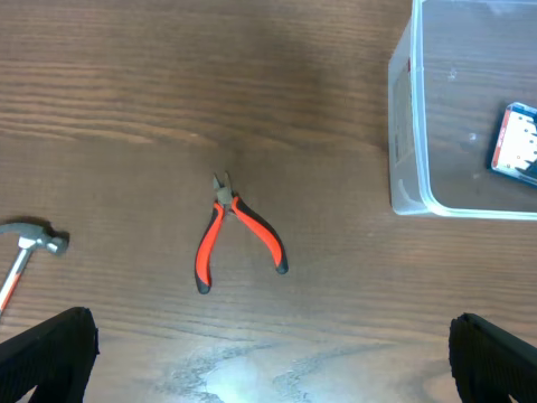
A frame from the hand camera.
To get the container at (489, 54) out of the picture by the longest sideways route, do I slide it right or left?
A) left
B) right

A

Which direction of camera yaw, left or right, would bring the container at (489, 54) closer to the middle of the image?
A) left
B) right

B

